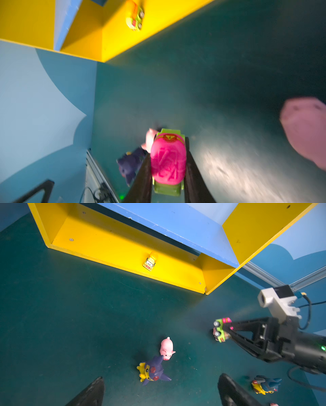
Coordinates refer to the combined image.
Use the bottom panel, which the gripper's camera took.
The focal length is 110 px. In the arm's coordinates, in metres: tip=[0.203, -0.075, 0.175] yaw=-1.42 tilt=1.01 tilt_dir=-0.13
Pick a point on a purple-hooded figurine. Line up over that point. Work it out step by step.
Purple-hooded figurine: at (152, 372)
Spot straight below the gripper: (125, 381)
Error right in the picture ≈ 0.035 m
Error up in the picture ≈ 0.014 m
Picture right, in the arm's axes = (cos(yaw), sin(yaw)) = (cos(-1.42), sin(-1.42)) = (0.150, -0.989)
Picture up, in the arm's axes = (-sin(yaw), cos(yaw)) = (0.989, 0.150)
Move = error right · picture right + error up · picture up = 0.035 · (0.150, -0.989) + 0.014 · (0.989, 0.150) = (0.019, -0.033) m
Goal = tip + move = (0.203, -0.075) + (0.019, -0.033) = (0.222, -0.108) m
Length of the move = √(0.019² + (-0.033)²) = 0.038 m
Already lined up (within 0.02 m)? 0.038 ≥ 0.02, so no
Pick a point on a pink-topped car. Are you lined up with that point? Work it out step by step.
Pink-topped car: at (221, 330)
Spot straight below the gripper: (125, 381)
Error right in the picture ≈ 0.169 m
Error up in the picture ≈ 0.087 m
Picture right, in the arm's axes = (cos(yaw), sin(yaw)) = (cos(-1.42), sin(-1.42)) = (0.150, -0.989)
Picture up, in the arm's axes = (-sin(yaw), cos(yaw)) = (0.989, 0.150)
Move = error right · picture right + error up · picture up = 0.169 · (0.150, -0.989) + 0.087 · (0.989, 0.150) = (0.111, -0.154) m
Goal = tip + move = (0.203, -0.075) + (0.111, -0.154) = (0.314, -0.229) m
Length of the move = √(0.111² + (-0.154)²) = 0.190 m
Lined up (within 0.02 m)? 0.190 ≥ 0.02, so no
